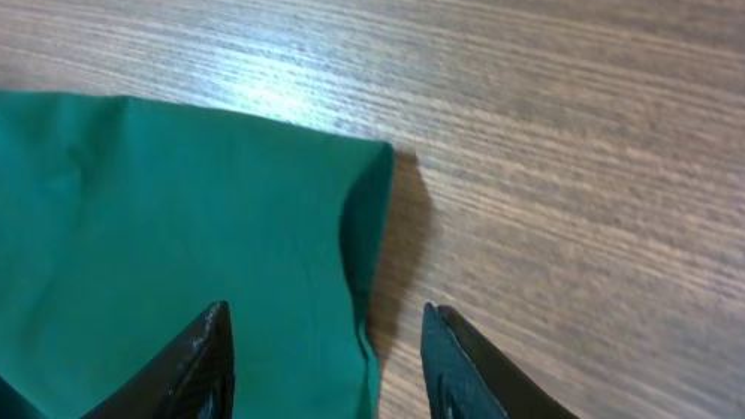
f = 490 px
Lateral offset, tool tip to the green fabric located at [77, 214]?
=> It comes to 133 mm to the left.
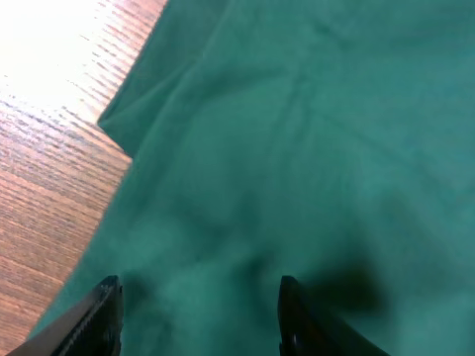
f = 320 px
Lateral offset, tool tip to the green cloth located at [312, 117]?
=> It comes to 46 mm to the right.
